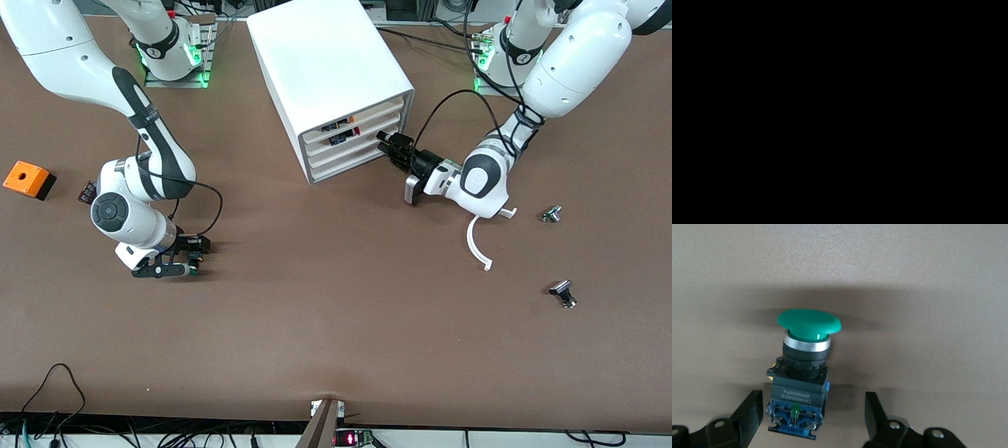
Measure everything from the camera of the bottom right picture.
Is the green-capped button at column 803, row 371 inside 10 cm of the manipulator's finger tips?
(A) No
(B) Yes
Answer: B
